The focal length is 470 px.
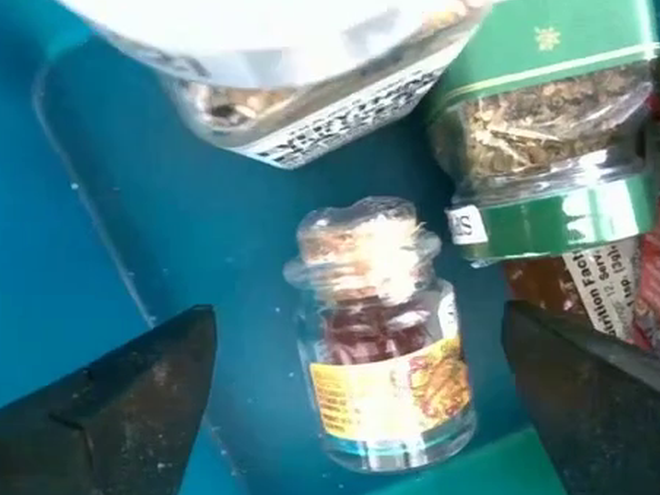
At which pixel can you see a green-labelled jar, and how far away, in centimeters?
(548, 151), 9.9 centimeters

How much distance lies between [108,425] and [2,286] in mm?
66

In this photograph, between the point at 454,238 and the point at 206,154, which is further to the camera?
the point at 206,154

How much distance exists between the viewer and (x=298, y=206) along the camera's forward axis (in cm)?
14.2

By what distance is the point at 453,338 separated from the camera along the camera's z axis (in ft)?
0.363

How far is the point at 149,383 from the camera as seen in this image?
0.074 m

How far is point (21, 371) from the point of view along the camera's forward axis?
0.104m

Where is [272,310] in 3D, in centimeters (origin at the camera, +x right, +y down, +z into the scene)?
(-1.8, 1.9, 14.8)

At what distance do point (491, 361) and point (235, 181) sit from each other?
97mm

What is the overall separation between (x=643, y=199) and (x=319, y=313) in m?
0.073

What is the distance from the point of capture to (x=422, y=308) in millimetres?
108

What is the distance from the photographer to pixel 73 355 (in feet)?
0.391

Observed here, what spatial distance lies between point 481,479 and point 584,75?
0.396 ft

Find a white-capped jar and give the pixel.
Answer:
(286, 54)

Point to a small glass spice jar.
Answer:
(375,355)

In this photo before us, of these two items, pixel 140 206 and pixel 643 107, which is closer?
pixel 643 107

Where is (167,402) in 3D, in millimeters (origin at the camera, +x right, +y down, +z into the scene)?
(-27, 26, 80)

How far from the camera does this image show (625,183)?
9.6cm

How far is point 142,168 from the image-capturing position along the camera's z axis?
0.142 metres

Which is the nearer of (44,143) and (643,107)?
(643,107)
